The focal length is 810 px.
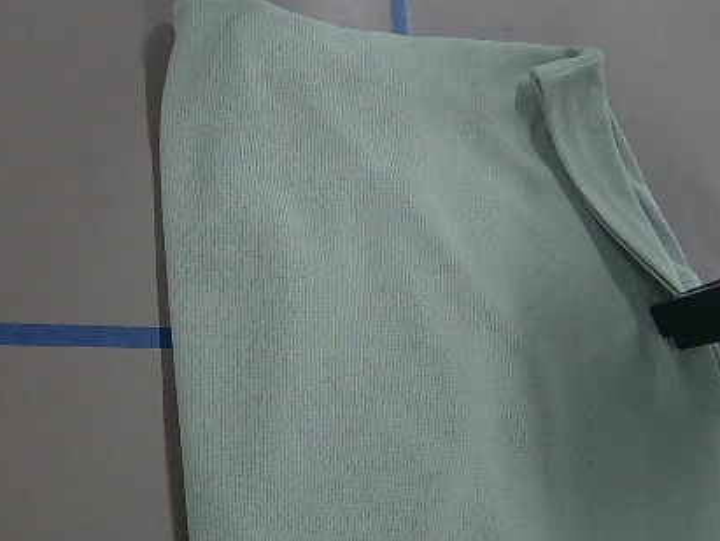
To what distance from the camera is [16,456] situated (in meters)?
0.34

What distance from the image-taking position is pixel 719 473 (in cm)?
49.5

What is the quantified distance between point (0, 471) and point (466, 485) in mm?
225

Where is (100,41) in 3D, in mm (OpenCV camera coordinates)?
(-132, -117, 410)

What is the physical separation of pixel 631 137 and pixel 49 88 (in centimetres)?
36.7

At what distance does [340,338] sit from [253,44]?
6.52 inches

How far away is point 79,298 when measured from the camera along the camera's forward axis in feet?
1.22

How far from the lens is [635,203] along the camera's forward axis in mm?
524

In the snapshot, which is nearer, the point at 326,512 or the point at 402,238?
the point at 326,512

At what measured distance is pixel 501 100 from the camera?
1.671 ft

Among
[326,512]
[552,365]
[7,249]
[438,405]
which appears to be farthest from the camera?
[552,365]

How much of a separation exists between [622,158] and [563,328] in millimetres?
135

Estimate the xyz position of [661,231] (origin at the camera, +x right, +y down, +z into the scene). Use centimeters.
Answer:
(19.4, -2.5, 53.1)

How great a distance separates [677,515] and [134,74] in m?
0.39

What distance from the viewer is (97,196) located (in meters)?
0.39

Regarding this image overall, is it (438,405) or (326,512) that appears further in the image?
(438,405)

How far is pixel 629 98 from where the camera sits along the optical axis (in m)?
0.56

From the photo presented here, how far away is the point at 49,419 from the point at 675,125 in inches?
17.45

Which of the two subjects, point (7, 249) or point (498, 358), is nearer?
point (7, 249)

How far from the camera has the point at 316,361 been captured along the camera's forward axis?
0.41 metres

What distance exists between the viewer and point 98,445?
0.36 meters

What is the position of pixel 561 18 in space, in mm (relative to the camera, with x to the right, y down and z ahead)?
(135, -170, 550)

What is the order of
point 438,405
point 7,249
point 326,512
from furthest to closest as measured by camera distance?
1. point 438,405
2. point 326,512
3. point 7,249
